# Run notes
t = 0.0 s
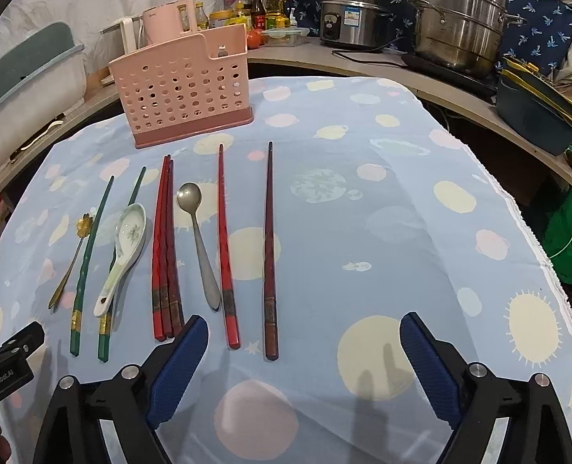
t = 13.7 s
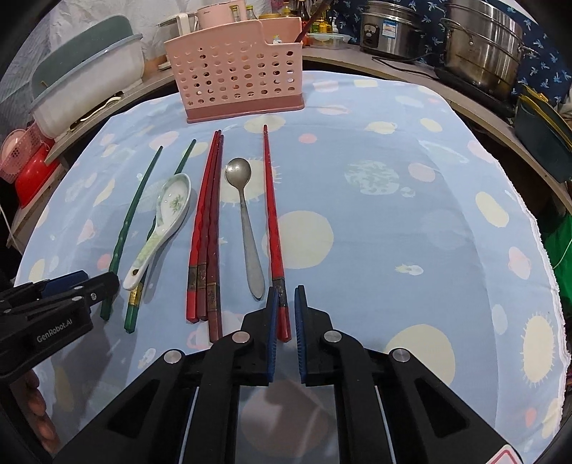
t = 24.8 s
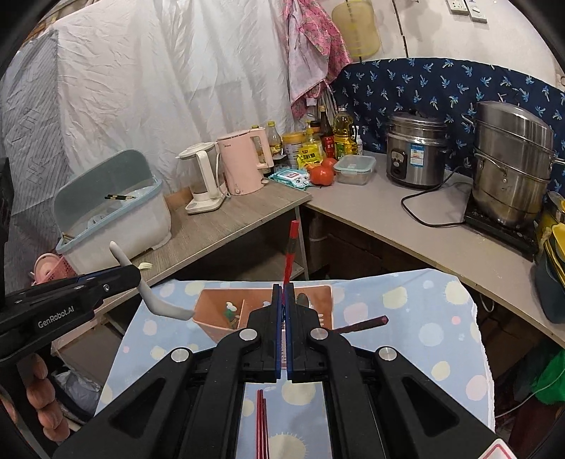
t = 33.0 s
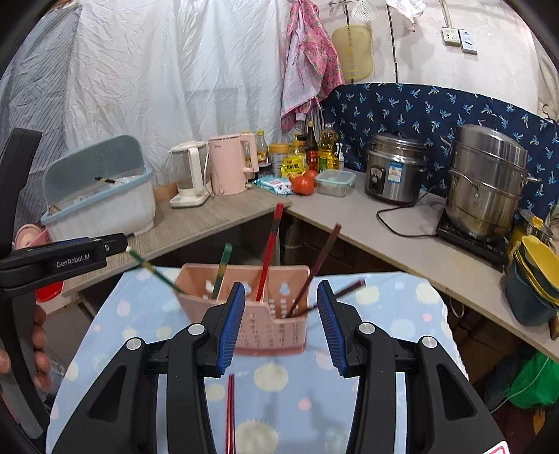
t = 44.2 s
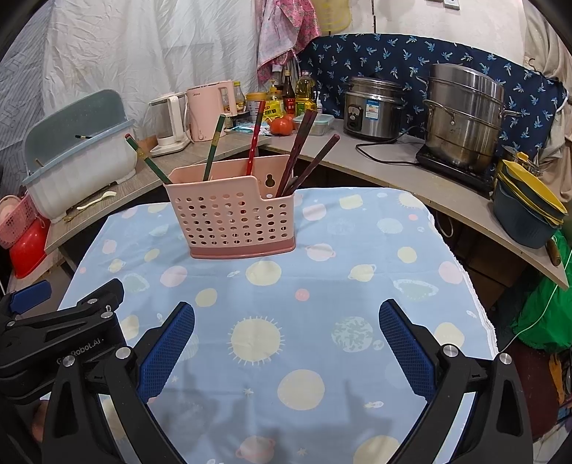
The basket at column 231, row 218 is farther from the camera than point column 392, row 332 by 23.9 cm.
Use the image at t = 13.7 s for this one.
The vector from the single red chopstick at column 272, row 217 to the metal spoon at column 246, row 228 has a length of 2.2 cm.
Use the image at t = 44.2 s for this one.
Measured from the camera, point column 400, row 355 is 7.8 cm away.
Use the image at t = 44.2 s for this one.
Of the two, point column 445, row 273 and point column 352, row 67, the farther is point column 352, row 67.
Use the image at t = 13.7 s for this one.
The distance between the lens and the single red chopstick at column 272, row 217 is 16.8 cm.
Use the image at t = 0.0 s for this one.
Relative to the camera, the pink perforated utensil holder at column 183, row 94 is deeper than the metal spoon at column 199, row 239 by 7.7 cm.
